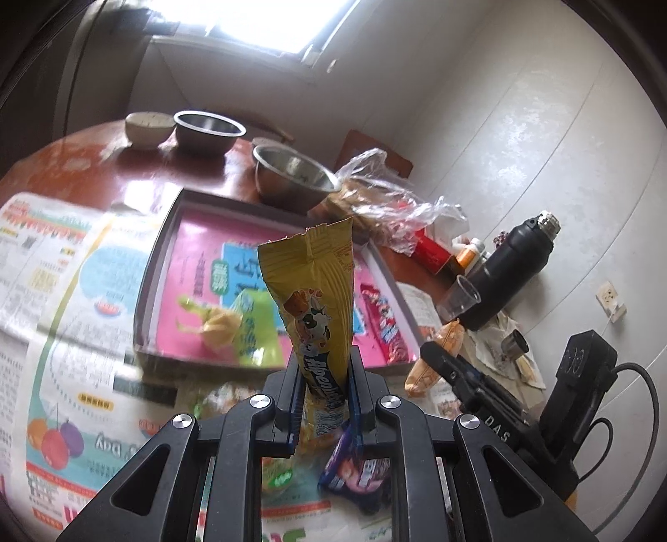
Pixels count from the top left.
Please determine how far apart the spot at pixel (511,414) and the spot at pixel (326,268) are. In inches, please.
6.0 inches.
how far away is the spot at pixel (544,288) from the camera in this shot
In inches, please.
25.2 inches.
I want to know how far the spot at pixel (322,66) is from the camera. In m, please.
0.945 metres.
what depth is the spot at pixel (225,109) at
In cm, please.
98.7 centimetres.
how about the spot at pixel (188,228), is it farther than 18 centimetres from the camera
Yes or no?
Yes.
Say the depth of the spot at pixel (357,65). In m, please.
0.964 metres.
